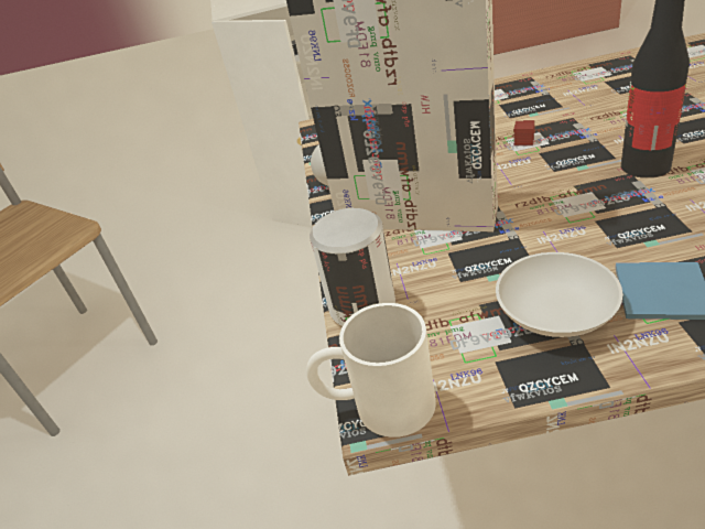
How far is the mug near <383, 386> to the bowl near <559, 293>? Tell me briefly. Around 9.6 inches, point to point.
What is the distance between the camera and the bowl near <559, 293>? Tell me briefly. About 24.4 inches.
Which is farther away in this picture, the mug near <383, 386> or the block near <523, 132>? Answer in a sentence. The block lies farther out.
